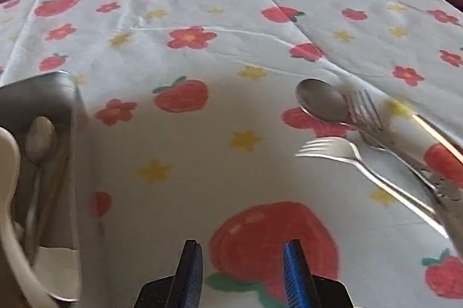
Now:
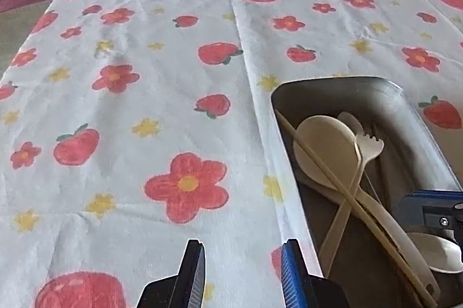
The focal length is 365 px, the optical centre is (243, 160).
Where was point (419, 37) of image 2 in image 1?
[205, 14]
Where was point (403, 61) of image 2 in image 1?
[163, 44]
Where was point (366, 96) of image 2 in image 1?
[54, 94]
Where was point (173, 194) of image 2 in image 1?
out of view
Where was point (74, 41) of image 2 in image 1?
out of view
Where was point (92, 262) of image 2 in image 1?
out of view
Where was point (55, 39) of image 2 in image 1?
out of view
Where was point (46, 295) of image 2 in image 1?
out of view
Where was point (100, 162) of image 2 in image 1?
out of view
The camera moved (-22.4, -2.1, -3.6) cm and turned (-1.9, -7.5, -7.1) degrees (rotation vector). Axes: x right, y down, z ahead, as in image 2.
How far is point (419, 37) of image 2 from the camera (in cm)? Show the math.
Match in image 1: (205, 14)
Lens distortion: too large to triangulate
Depth ≈ 46.4 cm
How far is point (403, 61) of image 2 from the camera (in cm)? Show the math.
Match in image 1: (163, 44)
Lens distortion: too large to triangulate
Depth ≈ 42.1 cm
